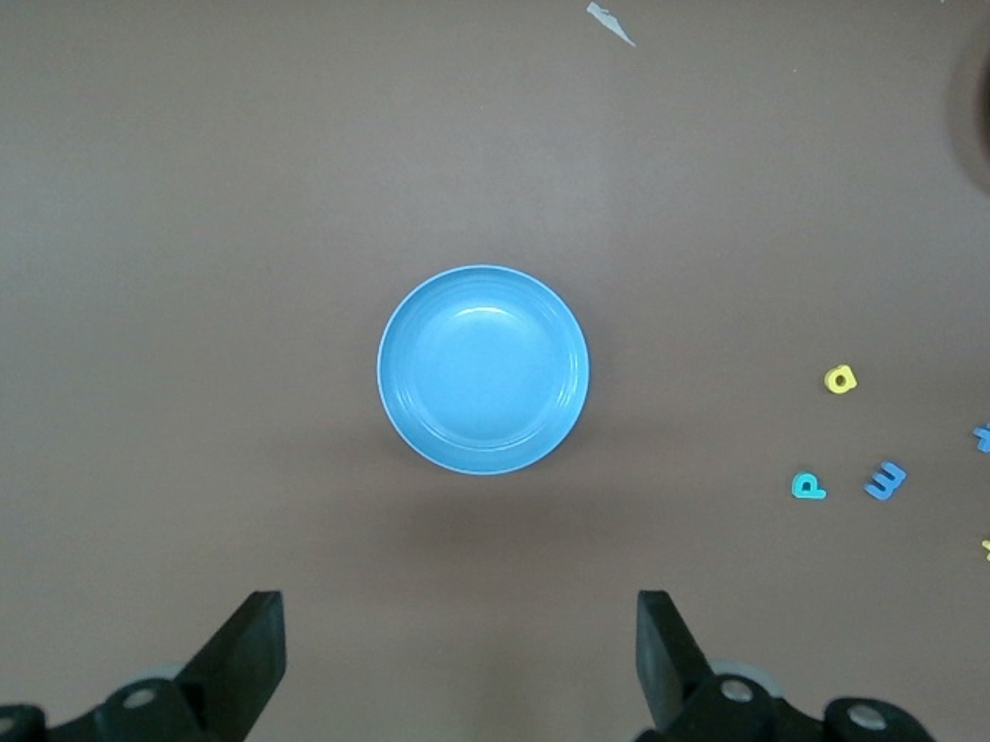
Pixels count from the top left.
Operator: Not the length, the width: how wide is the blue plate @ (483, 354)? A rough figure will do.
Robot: I'd estimate 196 millimeters.
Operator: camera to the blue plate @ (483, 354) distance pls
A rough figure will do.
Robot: Looks like 574 millimeters.
